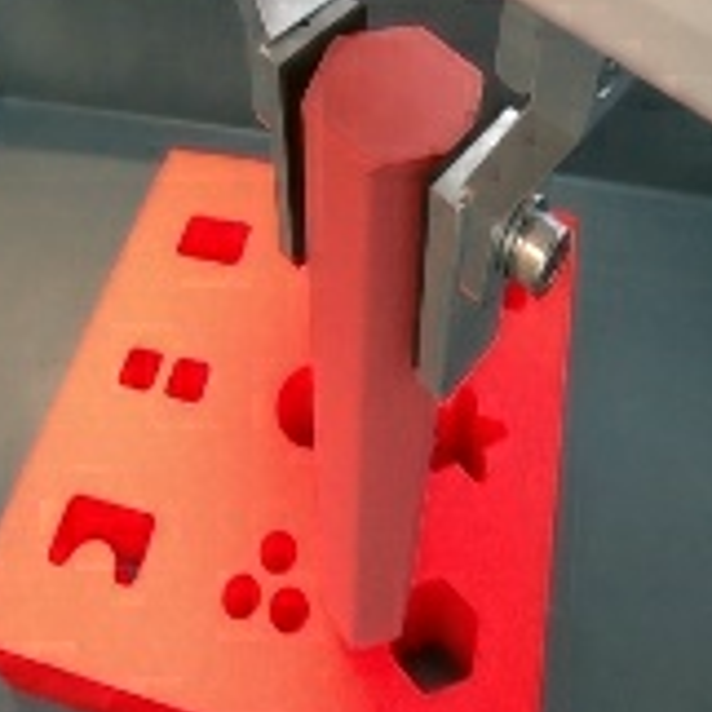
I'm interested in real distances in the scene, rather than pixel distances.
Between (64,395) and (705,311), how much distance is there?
345 mm

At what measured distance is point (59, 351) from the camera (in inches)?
15.75

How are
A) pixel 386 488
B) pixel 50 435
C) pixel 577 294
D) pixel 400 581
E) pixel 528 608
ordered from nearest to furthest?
pixel 386 488 < pixel 400 581 < pixel 528 608 < pixel 50 435 < pixel 577 294

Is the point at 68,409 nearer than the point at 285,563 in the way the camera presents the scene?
No

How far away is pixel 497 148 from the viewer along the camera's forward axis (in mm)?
113

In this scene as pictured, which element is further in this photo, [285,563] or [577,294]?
[577,294]

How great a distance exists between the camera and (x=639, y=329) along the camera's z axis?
390 mm

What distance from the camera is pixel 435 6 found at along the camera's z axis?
40.4 centimetres

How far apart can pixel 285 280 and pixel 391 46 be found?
225 millimetres

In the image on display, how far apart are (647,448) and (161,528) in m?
0.242

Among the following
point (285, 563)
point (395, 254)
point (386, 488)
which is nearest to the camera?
point (395, 254)

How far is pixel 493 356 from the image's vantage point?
323 mm

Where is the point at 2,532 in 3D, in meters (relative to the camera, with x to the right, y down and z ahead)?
(-0.152, 0.057, 0.289)

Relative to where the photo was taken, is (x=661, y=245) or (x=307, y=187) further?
(x=661, y=245)

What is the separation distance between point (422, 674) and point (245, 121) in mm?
315

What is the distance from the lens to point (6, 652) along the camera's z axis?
10.47 inches

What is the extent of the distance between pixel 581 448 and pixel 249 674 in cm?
19.3

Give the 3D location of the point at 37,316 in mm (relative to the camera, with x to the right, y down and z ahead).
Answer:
(-192, -18, 414)

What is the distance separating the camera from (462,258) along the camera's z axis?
0.388ft

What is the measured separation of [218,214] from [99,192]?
135mm

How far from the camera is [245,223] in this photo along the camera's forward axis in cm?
37.1

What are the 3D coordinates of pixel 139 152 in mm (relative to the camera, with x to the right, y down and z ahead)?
(-150, -105, 483)

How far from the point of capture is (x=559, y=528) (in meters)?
0.334
